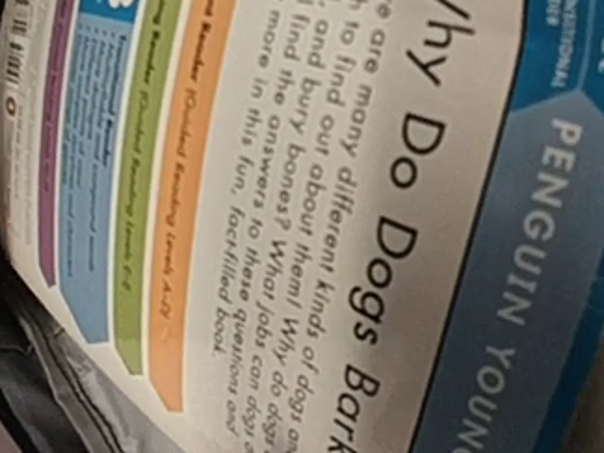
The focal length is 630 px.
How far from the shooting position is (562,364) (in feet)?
0.29

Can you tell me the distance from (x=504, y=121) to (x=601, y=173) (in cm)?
1.6

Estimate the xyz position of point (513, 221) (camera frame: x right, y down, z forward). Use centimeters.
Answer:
(3.1, 0.0, 8.8)

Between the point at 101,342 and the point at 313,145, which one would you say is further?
the point at 101,342

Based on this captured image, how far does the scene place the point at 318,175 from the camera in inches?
4.40

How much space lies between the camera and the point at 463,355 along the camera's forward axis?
9.7cm

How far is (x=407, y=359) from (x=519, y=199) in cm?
3.5

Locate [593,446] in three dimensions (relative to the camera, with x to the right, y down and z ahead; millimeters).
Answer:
(49, 39, 95)

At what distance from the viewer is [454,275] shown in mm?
96

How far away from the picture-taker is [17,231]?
0.21m

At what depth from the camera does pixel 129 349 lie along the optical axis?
0.552 feet

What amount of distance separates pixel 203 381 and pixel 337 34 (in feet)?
0.28

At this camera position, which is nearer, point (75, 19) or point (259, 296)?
point (259, 296)

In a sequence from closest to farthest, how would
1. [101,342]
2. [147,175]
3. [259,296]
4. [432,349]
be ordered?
1. [432,349]
2. [259,296]
3. [147,175]
4. [101,342]

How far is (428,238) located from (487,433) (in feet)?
0.11

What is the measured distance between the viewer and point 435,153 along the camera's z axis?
0.10 m

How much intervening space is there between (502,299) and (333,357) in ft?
0.12

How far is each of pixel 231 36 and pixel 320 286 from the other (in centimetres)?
5.3

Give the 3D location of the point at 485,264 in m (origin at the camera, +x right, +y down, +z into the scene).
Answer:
(0.028, 0.006, 0.092)

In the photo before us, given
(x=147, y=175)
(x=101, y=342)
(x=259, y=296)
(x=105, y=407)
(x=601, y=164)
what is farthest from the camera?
(x=105, y=407)

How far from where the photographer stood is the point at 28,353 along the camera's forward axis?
0.26 metres

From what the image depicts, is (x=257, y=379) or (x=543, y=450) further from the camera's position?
(x=257, y=379)

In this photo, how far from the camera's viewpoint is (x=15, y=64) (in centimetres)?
19.8
